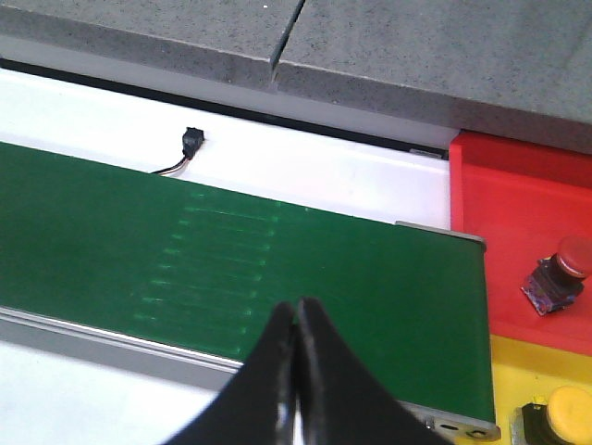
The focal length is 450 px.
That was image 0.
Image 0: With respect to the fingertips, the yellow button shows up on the right side of the frame.
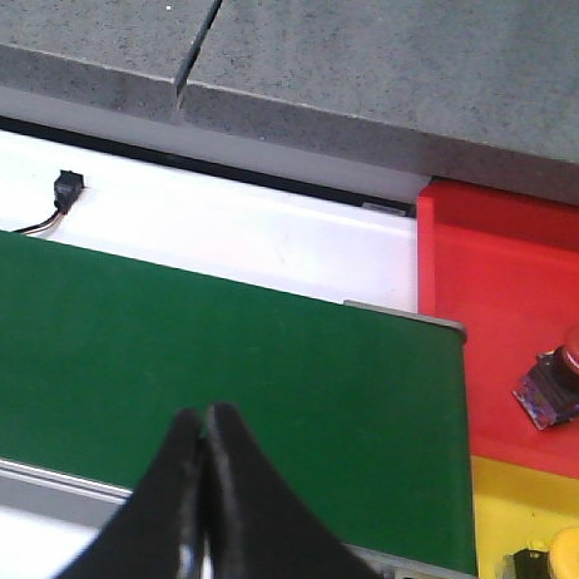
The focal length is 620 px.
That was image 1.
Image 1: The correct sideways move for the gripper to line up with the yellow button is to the right.
